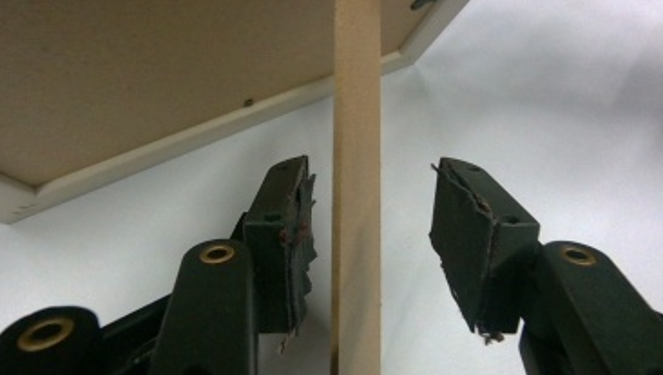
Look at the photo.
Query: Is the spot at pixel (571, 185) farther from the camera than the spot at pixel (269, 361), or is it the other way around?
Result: The spot at pixel (571, 185)
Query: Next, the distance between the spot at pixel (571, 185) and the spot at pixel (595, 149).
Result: 3.6 centimetres
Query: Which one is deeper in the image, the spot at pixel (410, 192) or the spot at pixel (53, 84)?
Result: The spot at pixel (410, 192)
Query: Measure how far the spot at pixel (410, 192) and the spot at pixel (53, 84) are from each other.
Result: 16.5 centimetres
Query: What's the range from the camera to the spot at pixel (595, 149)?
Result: 23.9 centimetres
